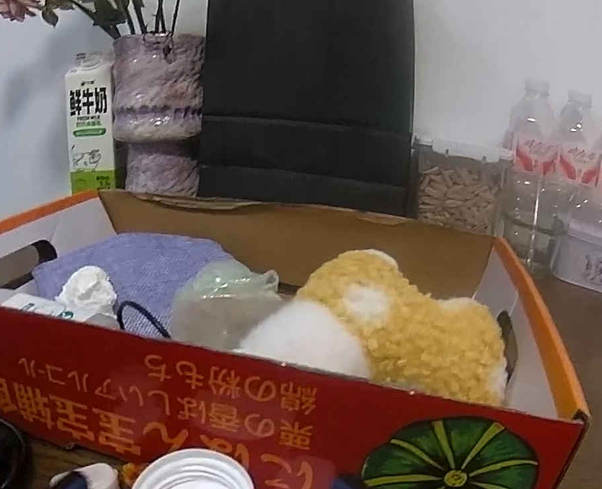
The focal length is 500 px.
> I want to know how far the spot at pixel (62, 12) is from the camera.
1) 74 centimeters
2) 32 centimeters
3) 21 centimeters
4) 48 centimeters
1
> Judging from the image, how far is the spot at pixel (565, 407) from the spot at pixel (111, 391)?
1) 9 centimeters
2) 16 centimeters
2
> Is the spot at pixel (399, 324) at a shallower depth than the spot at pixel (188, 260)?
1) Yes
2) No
1
